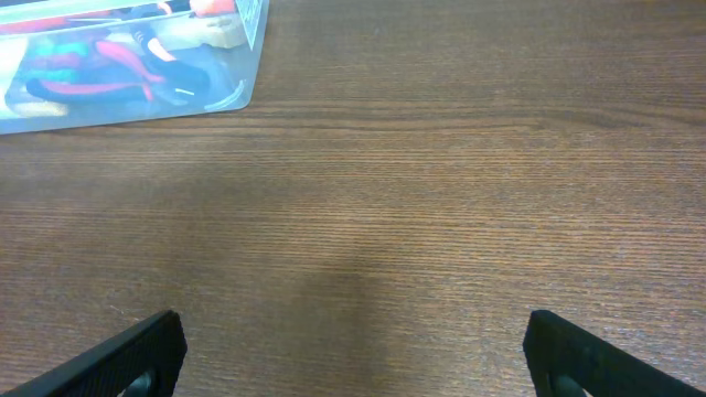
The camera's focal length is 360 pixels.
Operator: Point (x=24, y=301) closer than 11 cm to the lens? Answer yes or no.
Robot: No.
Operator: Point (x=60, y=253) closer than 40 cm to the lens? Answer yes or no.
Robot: Yes.
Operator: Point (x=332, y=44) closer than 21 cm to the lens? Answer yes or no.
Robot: No.
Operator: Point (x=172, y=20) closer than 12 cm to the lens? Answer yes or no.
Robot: No.
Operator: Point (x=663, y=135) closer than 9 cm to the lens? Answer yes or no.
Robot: No.
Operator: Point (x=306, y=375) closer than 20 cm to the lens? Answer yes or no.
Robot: Yes.
